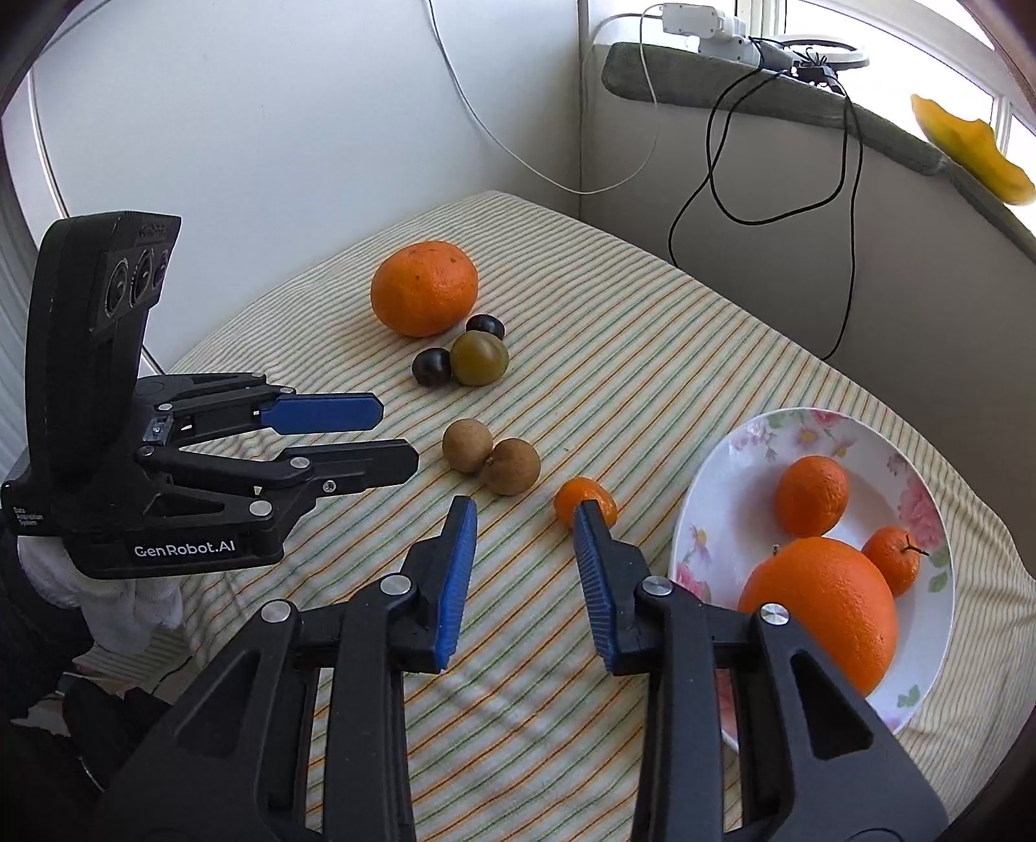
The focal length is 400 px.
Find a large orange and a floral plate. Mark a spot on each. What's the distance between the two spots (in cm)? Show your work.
Large orange: at (426, 287), depth ≈ 23.2 cm
Floral plate: at (724, 530), depth ≈ 15.3 cm
Gap across the image ≈ 19.5 cm
Depth gap = 23.2 - 15.3 = 7.9 cm
Straight-line distance = sqrt(gap across the image^2 + depth gap^2) = sqrt(19.5^2 + 7.9^2) = 21.0 cm
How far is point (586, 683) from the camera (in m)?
0.130
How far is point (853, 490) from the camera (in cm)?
15.5
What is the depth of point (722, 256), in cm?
43.1
